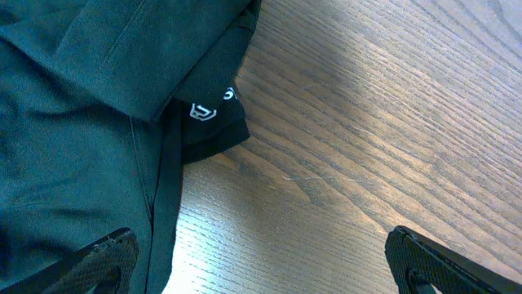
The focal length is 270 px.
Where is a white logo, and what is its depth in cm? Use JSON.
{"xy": [201, 113], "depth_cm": 17.8}
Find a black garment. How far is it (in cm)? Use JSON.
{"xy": [118, 68], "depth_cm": 14.8}
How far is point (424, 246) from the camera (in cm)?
7.8
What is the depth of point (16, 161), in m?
0.146
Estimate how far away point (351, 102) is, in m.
0.213
